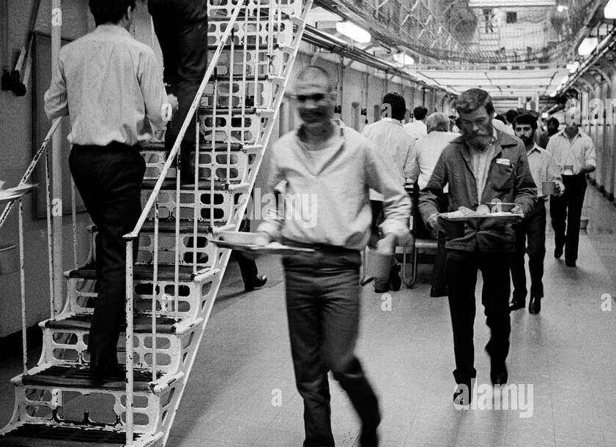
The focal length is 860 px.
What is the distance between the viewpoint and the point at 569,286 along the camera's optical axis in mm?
9265

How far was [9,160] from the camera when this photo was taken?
659cm

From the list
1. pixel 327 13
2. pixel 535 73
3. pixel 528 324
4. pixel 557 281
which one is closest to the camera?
pixel 528 324

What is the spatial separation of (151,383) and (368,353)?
103 inches

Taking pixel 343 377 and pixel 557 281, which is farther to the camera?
pixel 557 281

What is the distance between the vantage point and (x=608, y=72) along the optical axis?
1974 cm

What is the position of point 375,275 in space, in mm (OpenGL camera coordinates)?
(346, -268, -4413)

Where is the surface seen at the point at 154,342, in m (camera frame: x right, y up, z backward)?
(-0.78, -0.61, -4.34)

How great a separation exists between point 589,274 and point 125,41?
23.8ft

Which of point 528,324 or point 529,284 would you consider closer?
point 528,324

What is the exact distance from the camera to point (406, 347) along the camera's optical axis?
22.0 ft

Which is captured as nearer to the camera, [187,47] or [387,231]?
[387,231]

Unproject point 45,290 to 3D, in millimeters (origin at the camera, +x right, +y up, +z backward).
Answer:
(-2215, -563, -7149)

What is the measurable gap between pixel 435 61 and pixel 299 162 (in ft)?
51.5

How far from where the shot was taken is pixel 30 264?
6.85 metres

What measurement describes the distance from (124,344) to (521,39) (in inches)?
903

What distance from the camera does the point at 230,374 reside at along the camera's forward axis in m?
5.94

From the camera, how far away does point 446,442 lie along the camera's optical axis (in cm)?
466

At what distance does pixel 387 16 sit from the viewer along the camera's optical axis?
13.9 m

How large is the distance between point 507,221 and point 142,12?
17.7 feet

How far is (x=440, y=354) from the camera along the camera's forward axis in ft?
21.4

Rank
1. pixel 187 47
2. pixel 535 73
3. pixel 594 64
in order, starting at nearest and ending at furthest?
pixel 187 47, pixel 594 64, pixel 535 73

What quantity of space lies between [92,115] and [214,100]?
126cm
